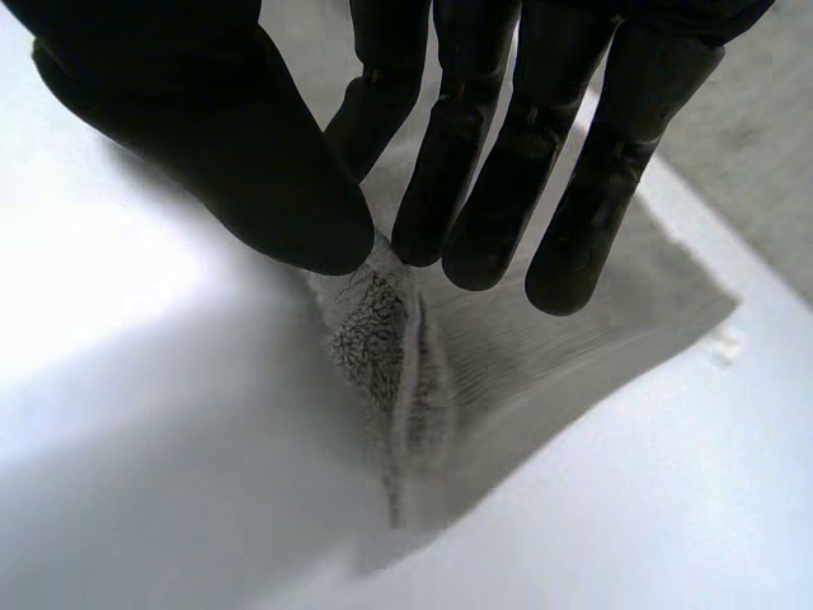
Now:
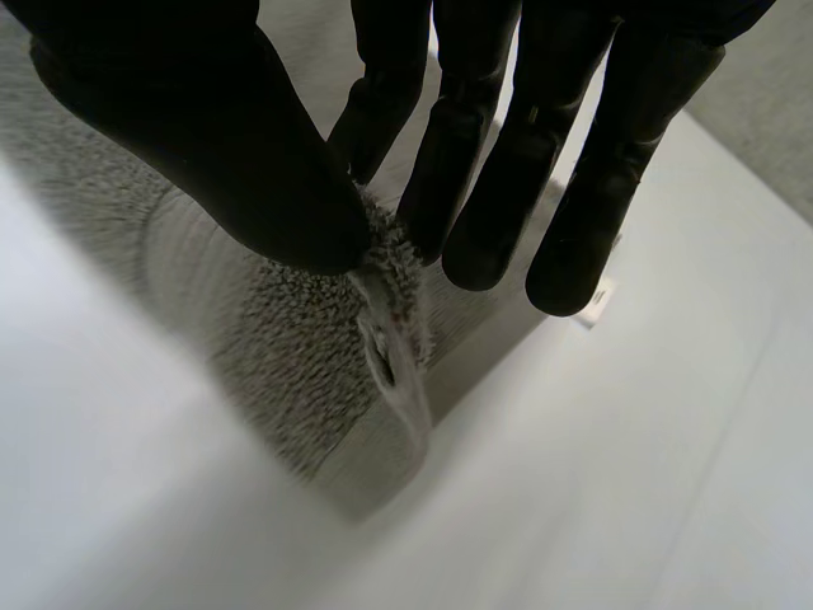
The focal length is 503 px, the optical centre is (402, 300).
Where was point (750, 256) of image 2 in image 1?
out of view
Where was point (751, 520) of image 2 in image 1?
out of view
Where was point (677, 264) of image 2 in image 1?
[809, 463]
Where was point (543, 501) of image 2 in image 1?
out of view
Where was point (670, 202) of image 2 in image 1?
[776, 372]
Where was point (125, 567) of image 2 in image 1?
out of view
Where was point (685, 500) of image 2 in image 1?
out of view
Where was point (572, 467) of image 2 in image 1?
out of view
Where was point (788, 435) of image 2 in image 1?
out of view
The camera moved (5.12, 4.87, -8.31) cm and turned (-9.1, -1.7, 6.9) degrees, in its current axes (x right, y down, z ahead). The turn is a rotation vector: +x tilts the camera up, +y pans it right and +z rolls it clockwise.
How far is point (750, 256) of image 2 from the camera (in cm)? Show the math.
Same point in image 1: out of view, so can't triangulate
Depth ~ 45.3 cm
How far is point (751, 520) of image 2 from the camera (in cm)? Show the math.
Same point in image 1: out of view, so can't triangulate
Depth ~ 28.9 cm
